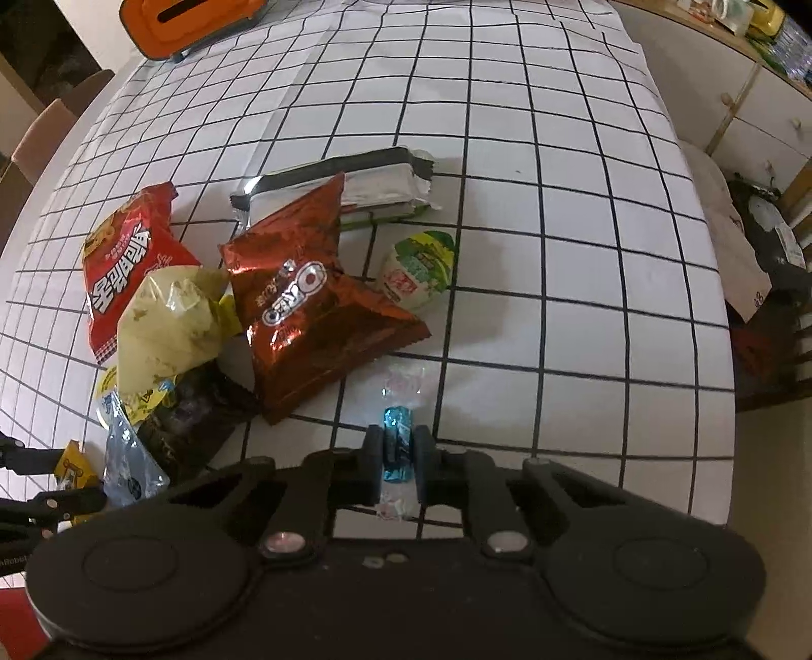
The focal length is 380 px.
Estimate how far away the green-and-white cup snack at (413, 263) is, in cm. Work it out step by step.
True span ≈ 3.4 cm
Opposite edges: (391, 248), (448, 286)
Span in pixels = √((448 − 391)² + (286 − 248)²) = 69 px
Distance = focal length × true span / span in pixels = 380 × 3.4 / 69 = 18.7 cm
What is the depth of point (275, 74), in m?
0.279
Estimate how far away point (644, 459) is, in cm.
15.3
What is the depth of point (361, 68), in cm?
26.4
